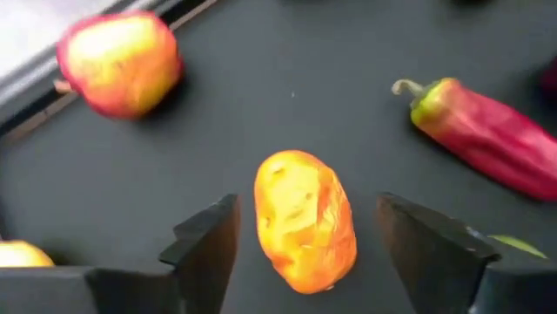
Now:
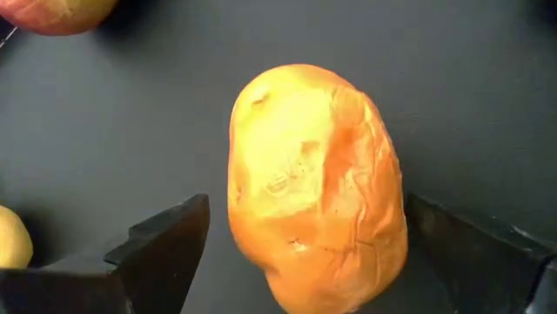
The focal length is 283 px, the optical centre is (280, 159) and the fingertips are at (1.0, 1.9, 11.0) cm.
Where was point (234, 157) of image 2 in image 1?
[263, 202]
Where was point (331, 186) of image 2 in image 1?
[320, 215]
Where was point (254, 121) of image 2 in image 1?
[276, 182]
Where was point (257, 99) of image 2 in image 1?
[276, 170]
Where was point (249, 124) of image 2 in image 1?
[273, 183]
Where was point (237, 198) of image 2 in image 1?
[266, 224]
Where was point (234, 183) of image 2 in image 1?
[262, 217]
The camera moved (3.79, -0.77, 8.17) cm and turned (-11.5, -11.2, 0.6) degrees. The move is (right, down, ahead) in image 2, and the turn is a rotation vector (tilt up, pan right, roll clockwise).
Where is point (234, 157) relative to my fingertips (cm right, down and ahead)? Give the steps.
In image 1: (263, 202)
Lens distortion: small
Corrected for the turn = (263, 202) rotated by (11.5, 11.2, -0.6) degrees = (319, 145)
Shift in x = 319 - 234 = 85 px
Pixels from centre = 319 - 280 = 39 px
Depth = (focal length × move right - pixels from centre × move ahead) / shift = (283 × 3.79 - 39 × 8.17) / 85 = (1072.57 - 318.63) / 85 = 753.94 / 85 = 8.9 cm
Right of the camera = (x - centre x) × depth / focal length = (234 - 280) × 8.9 / 283 = -1.4 cm
Down from the camera = (y - centre y) × depth / focal length = (157 - 159) × 8.9 / 283 = -0.1 cm
From the fingertips = (right, down, depth) - fingertips = (-1.4, -0.1, 8.9) - (1.0, 1.9, 11.0) = (-2.4, -2.0, -2.1) cm
Would closing now pinch that exact spot? no
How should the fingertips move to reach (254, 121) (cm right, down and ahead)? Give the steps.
In image 1: (276, 182)
Lens distortion: small
Corrected for the turn = (276, 182) rotated by (11.5, 11.2, -0.6) degrees = (332, 124)
Shift in x = 332 - 254 = 78 px
Pixels from centre = 332 - 280 = 52 px
Depth = (focal length × move right - pixels from centre × move ahead) / shift = (283 × 3.79 - 52 × 8.17) / 78 = (1072.57 - 424.84) / 78 = 647.73 / 78 = 8.3 cm
Right of the camera = (x - centre x) × depth / focal length = (254 - 280) × 8.3 / 283 = -0.8 cm
Down from the camera = (y - centre y) × depth / focal length = (121 - 159) × 8.3 / 283 = -1.1 cm
From the fingertips = (right, down, depth) - fingertips = (-0.8, -1.1, 8.3) - (1.0, 1.9, 11.0) = (-1.8, -3.0, -2.7) cm
Would closing now pinch that exact spot? no
